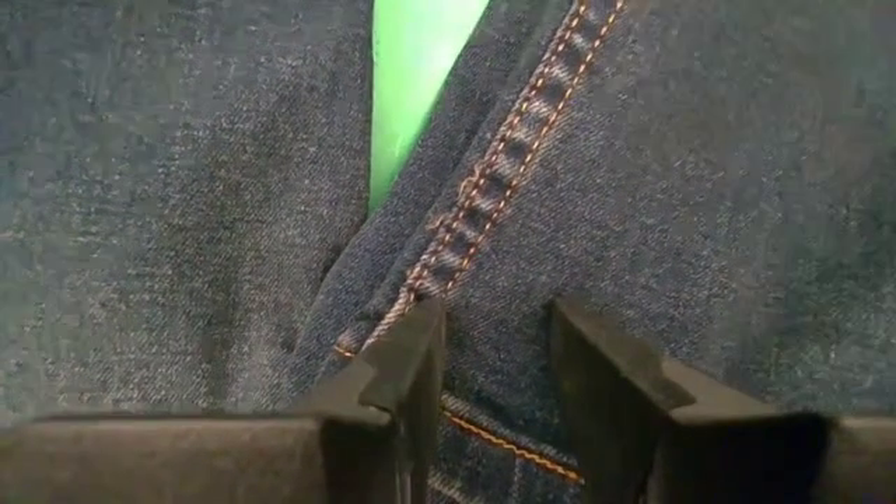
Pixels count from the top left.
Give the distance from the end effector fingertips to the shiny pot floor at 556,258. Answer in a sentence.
I can't see the shiny pot floor here.

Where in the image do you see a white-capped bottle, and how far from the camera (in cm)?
I can't answer that: there isn't a white-capped bottle in the photo.

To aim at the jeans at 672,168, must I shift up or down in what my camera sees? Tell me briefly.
Up, in the image.

